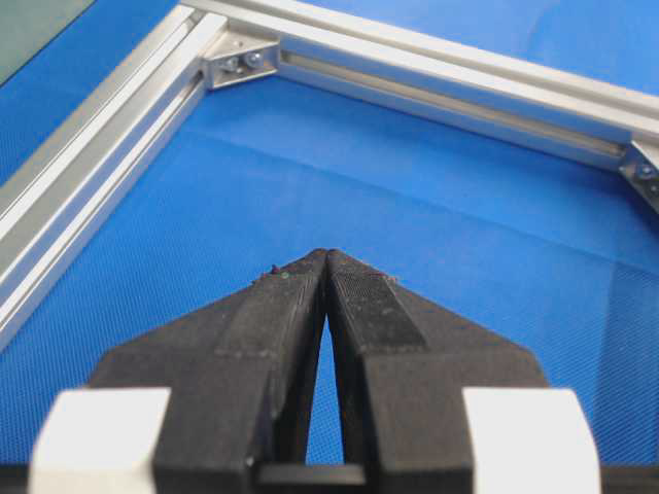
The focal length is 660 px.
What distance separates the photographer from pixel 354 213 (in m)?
0.30

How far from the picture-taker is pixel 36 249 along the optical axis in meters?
0.25

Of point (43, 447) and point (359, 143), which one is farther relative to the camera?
point (359, 143)

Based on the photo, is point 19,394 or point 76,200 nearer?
point 19,394

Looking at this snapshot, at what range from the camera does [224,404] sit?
6.7 cm

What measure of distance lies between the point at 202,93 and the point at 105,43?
73mm

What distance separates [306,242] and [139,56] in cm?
12.8

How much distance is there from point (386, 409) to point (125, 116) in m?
0.26

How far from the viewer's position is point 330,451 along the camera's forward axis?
228 mm

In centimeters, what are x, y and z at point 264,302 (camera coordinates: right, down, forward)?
(-0.9, 1.0, 10.5)

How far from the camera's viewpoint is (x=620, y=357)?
260 mm

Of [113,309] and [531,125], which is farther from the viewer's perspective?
[531,125]

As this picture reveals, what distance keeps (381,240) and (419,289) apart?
0.097 ft

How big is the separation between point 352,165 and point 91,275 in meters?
0.13

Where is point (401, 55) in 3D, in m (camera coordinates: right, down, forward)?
(0.042, -0.096, 0.335)

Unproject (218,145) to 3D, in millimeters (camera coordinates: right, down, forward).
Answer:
(-49, -48, 325)

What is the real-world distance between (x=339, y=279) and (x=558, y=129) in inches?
9.65

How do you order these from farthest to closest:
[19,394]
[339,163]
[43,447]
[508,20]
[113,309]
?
1. [508,20]
2. [339,163]
3. [113,309]
4. [19,394]
5. [43,447]

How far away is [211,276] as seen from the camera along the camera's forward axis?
0.27m

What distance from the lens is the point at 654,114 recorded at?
1.031 feet

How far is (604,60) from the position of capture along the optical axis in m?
0.39

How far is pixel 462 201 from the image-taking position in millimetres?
309

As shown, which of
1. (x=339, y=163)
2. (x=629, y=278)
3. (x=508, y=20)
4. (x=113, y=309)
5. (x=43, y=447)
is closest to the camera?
(x=43, y=447)
